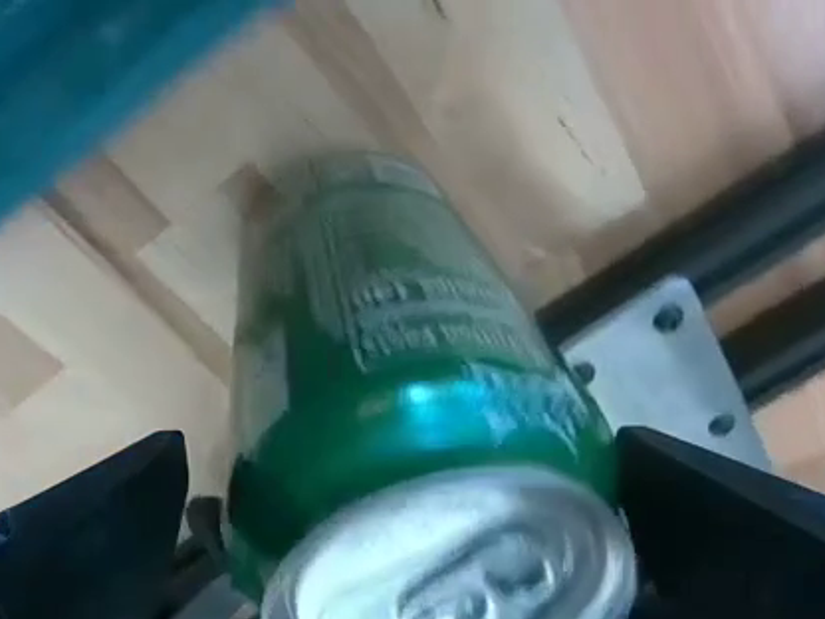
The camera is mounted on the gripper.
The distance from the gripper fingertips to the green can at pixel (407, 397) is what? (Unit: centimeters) 2.6
